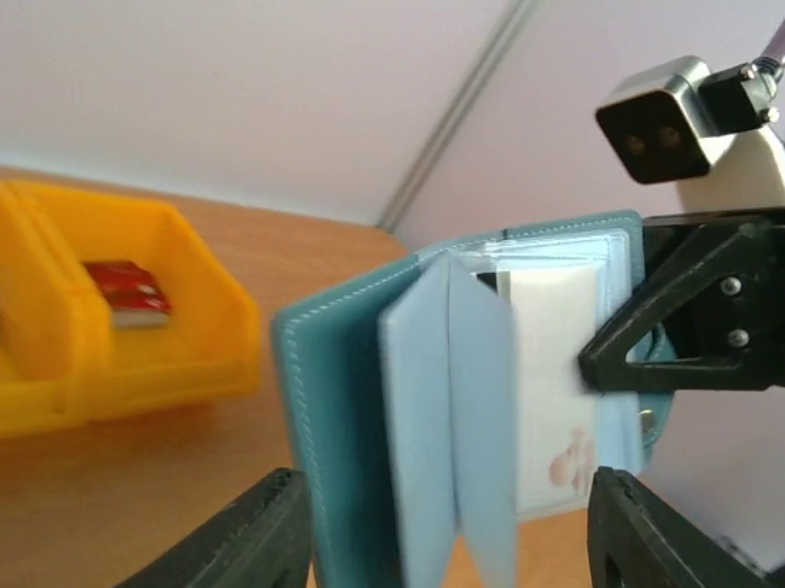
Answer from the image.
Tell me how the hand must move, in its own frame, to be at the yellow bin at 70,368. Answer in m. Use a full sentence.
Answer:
The hand-frame displacement from the fingertips to the yellow bin at 70,368 is 0.216 meters left, 0.097 meters down and 0.190 meters forward.
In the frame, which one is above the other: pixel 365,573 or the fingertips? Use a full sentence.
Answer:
In the frame, the fingertips are above pixel 365,573.
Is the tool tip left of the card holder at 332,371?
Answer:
no
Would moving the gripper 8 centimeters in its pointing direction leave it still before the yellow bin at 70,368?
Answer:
yes
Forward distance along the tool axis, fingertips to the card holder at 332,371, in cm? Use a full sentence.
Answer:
Only counting the approach direction, the card holder at 332,371 is forward of the fingertip plane by 5.2 centimeters.
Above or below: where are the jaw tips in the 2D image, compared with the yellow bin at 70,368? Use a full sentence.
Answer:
In the 2D image, the jaw tips are below the yellow bin at 70,368.
